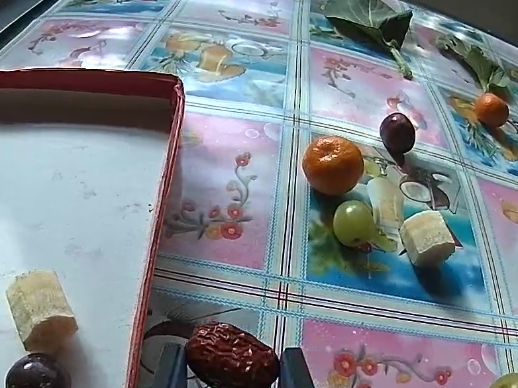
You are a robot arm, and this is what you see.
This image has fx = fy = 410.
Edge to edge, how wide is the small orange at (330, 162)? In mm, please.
around 37 mm
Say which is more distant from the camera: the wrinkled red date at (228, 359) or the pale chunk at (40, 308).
the pale chunk
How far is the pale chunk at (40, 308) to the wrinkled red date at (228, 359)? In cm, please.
around 8.8 cm
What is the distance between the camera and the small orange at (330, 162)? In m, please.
around 0.228 m
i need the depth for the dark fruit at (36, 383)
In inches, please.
around 5.5 in
